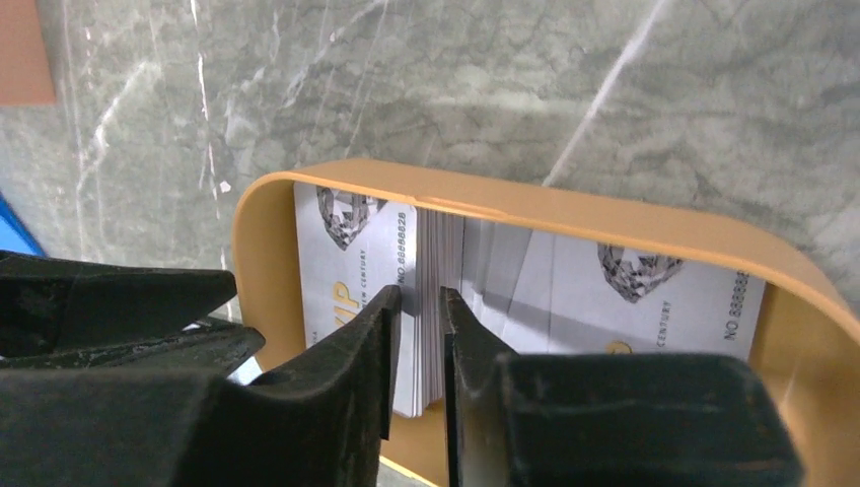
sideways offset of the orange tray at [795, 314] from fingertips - Right: 0.10m
